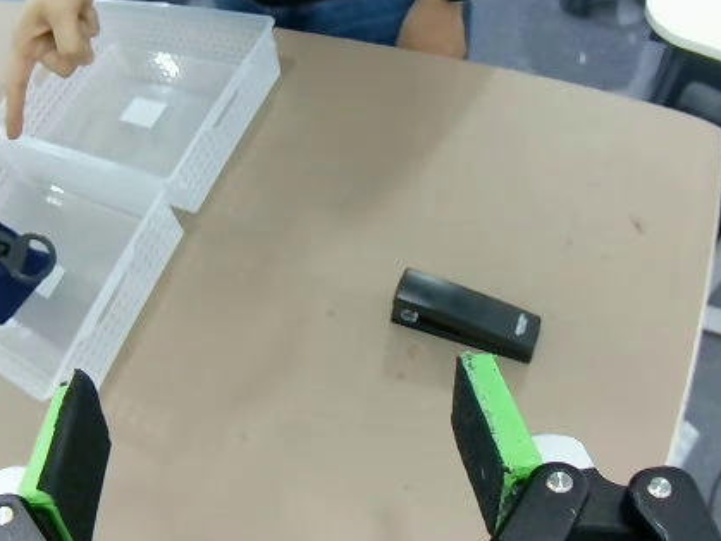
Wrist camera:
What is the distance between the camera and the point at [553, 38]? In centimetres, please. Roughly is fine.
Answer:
176 centimetres
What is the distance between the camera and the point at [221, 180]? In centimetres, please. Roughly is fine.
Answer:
61 centimetres
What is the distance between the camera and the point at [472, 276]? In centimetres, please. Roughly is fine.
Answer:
52 centimetres
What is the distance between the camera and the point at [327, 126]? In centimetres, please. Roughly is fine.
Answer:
61 centimetres
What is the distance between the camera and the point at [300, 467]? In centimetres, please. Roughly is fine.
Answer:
47 centimetres
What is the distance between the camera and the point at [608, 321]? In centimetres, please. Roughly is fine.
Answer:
48 centimetres
